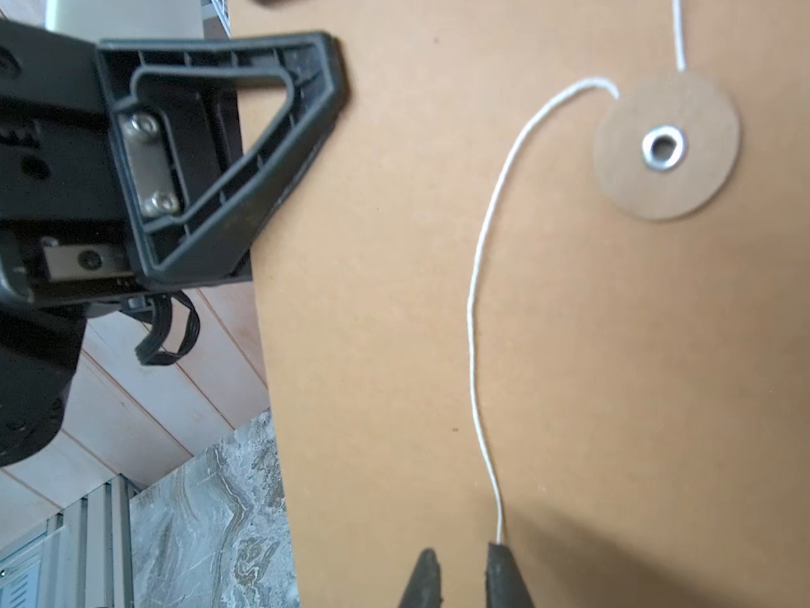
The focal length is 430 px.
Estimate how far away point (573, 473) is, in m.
0.100
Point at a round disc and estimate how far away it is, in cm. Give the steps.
Pixel: (657, 177)
Edge pixels: (620, 98), (715, 193)
Size in the image = √((715 − 620)² + (193 − 98)²) = 134 px
Physical size ≈ 2.4 cm
Depth = focal length × physical size ÷ size in the image = 430 × 2.4 ÷ 134 = 7.7 cm
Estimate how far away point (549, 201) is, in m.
0.089
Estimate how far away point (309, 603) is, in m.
0.160
